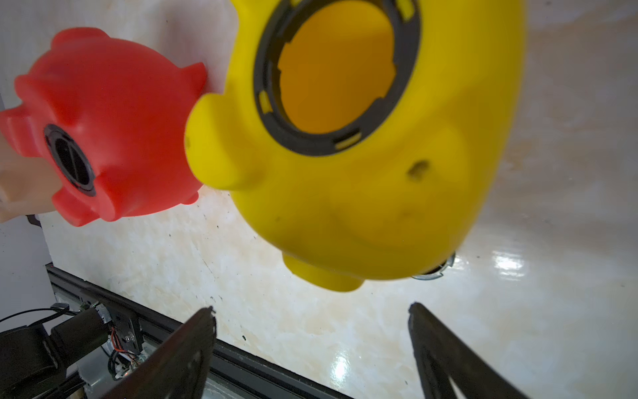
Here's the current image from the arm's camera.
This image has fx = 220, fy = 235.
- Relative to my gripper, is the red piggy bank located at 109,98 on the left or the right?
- left
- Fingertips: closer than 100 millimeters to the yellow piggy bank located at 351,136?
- yep
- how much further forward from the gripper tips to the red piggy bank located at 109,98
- 7.0 centimeters
